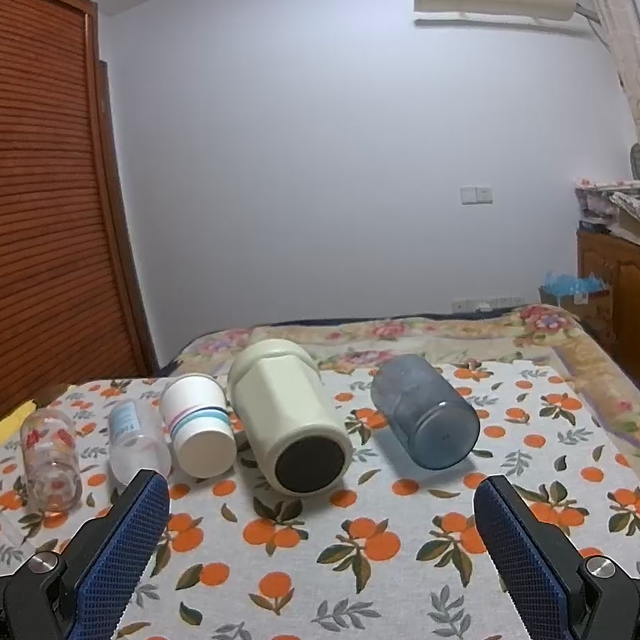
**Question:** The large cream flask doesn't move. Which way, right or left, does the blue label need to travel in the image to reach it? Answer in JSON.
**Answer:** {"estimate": "right"}

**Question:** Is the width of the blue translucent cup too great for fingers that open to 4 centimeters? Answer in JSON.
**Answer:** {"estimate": true}

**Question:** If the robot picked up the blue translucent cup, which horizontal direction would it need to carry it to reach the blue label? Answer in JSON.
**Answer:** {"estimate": "left"}

